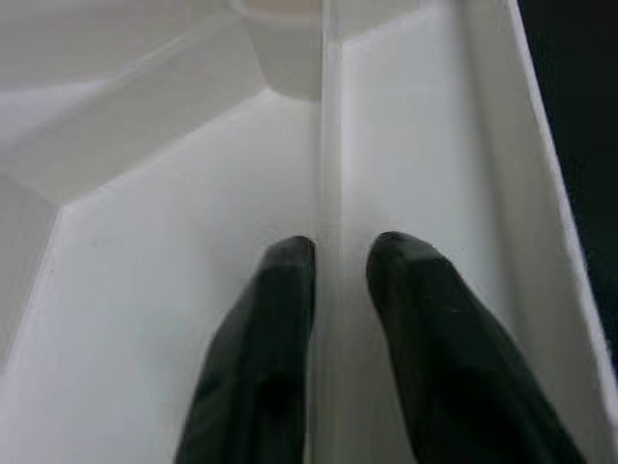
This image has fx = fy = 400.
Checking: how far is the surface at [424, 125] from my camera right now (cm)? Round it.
~13 cm
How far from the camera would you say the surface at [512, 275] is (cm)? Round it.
~10 cm
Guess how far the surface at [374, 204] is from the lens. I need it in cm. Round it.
~13 cm
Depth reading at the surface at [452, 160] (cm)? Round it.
~12 cm
